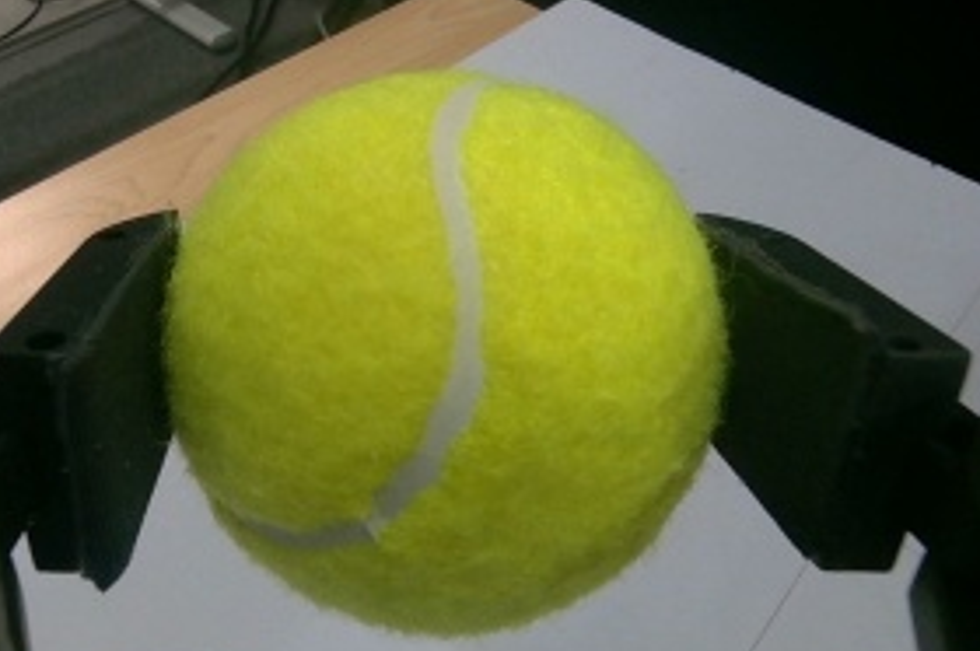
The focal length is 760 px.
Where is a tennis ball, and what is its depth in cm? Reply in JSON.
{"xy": [442, 334], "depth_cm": 7.8}
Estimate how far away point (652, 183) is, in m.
0.091
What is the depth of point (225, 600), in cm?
25.6
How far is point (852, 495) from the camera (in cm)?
8.1
